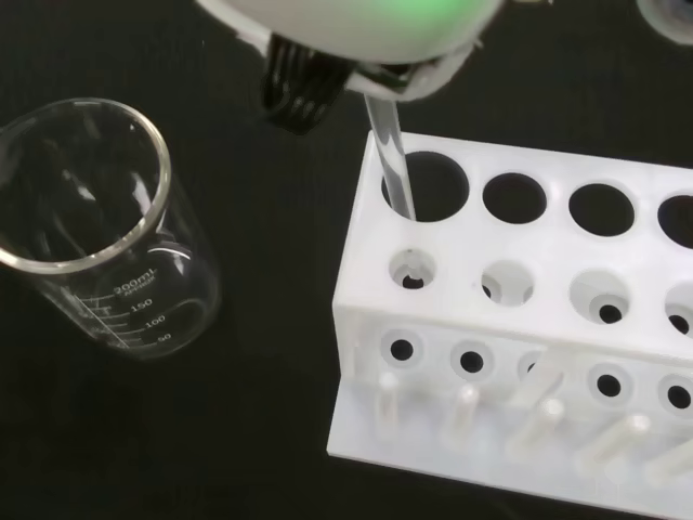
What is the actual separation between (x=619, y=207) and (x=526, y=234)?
0.424 ft

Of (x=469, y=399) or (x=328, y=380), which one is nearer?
(x=469, y=399)

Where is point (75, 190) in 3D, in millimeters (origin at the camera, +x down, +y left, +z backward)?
(-28, 110, -267)

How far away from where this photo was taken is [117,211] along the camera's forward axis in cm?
28.5

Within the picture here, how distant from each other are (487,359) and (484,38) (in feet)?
0.629

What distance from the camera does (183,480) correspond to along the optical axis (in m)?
0.273

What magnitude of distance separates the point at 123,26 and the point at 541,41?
24.0cm

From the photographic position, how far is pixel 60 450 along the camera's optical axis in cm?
28.0

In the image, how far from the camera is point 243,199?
1.095ft

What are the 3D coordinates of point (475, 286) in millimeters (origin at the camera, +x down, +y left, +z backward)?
(8, -41, -214)

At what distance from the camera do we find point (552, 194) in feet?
0.749

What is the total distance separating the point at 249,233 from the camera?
12.79 inches

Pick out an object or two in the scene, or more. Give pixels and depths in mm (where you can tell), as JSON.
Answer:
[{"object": "white test tube rack", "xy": [520, 326], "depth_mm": 207}, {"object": "beaker", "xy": [93, 229]}, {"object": "glass rod", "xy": [391, 163]}]

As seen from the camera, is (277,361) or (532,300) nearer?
(532,300)

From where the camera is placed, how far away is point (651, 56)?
36.9 centimetres

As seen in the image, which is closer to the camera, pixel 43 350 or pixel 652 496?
pixel 652 496

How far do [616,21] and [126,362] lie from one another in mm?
322

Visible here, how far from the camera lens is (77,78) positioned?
37.1 centimetres
